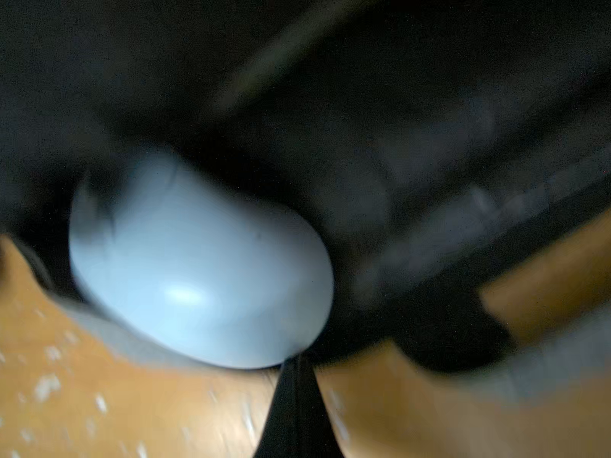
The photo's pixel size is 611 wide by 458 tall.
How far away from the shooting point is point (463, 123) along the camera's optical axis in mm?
104

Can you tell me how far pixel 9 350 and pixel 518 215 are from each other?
0.288 meters

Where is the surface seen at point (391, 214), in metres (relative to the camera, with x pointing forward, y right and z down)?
(0.110, 0.036, -0.006)

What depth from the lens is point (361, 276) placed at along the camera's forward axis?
11.4cm

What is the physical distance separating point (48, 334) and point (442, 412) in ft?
0.715

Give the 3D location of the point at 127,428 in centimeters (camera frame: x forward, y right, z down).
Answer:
(13.0, -9.5, 9.9)

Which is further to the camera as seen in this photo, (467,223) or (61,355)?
(61,355)

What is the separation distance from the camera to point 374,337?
0.112 metres

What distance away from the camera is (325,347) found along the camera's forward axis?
0.115 metres

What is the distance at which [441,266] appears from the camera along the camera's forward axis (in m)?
0.107

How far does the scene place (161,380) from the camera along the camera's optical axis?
129 mm

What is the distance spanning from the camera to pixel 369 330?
112mm

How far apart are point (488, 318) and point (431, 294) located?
21mm

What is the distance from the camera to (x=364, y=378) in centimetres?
11.1

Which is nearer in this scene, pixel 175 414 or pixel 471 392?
pixel 471 392

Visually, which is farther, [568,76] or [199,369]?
[199,369]

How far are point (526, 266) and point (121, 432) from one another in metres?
0.203
